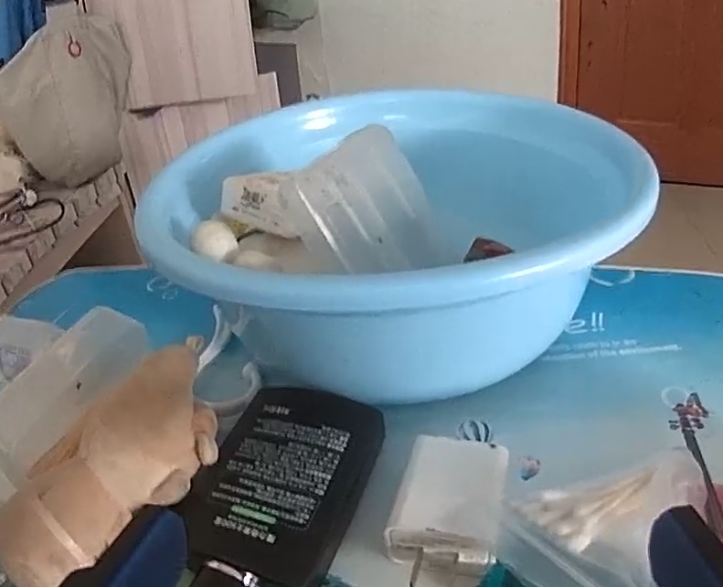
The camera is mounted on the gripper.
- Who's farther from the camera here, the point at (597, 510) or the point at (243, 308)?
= point at (243, 308)
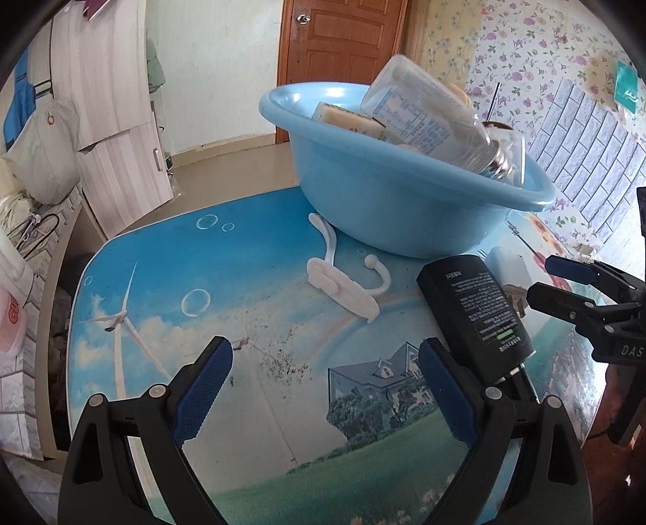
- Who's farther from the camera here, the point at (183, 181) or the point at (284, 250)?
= point at (183, 181)
